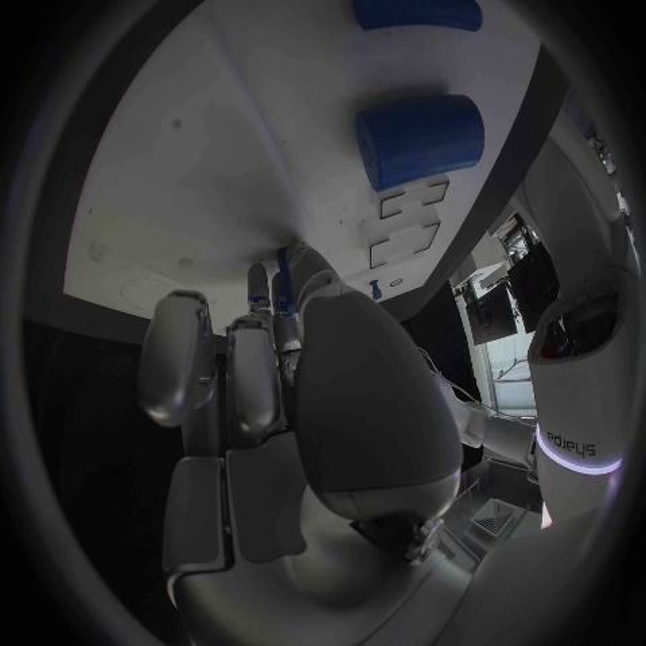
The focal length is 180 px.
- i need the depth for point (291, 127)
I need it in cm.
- 6.4 cm.
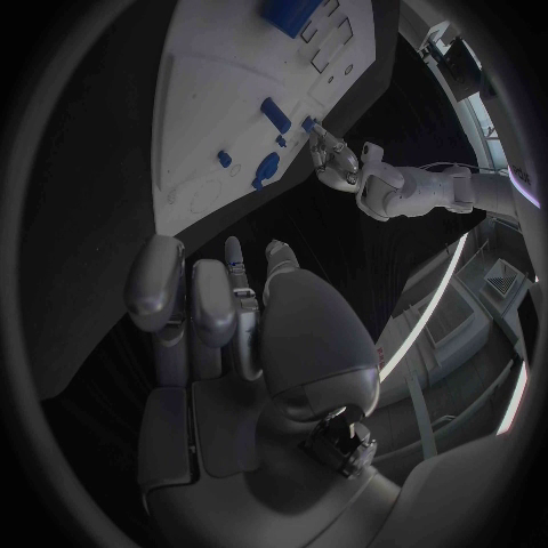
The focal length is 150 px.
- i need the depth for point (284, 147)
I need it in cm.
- 30.0 cm.
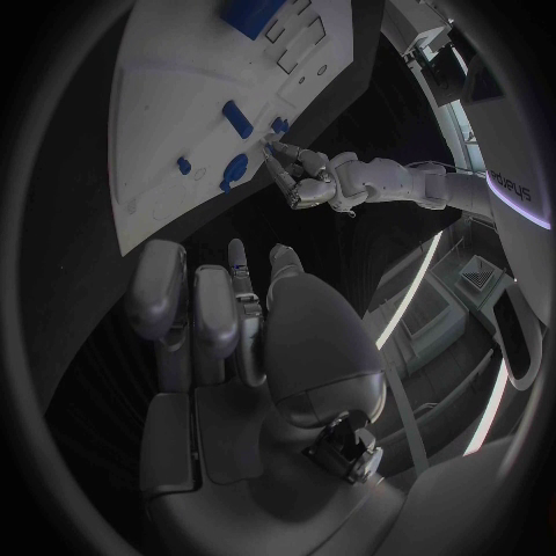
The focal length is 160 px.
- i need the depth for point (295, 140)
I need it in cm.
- 46.3 cm.
